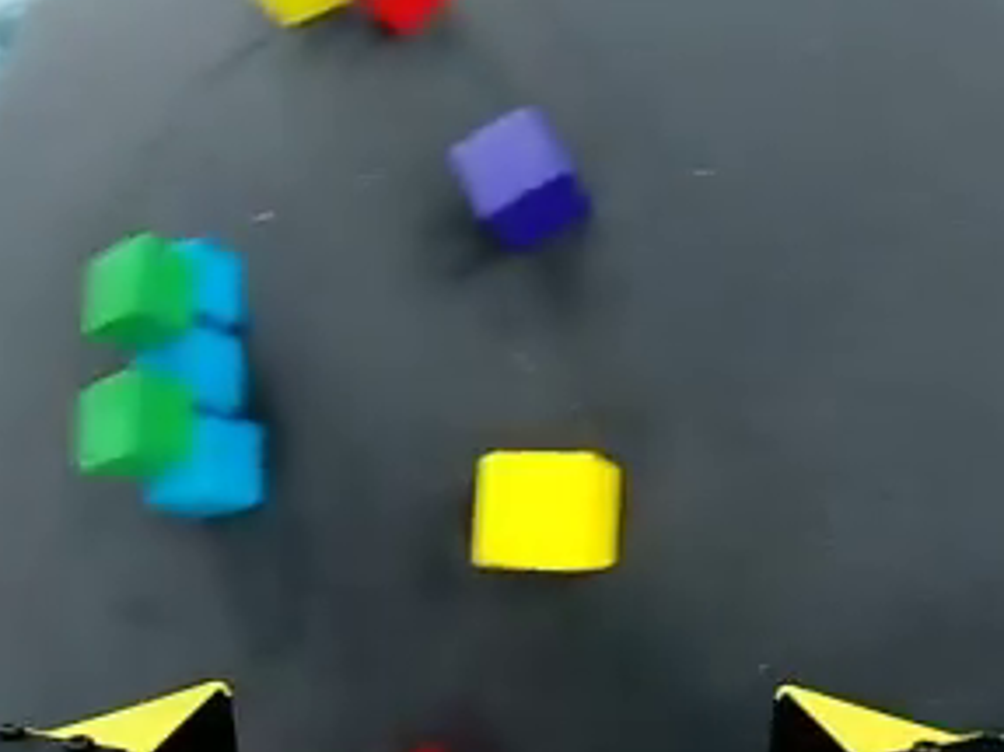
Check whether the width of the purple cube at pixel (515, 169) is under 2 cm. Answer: No
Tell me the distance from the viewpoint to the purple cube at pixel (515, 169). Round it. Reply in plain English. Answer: About 21 cm from the camera.
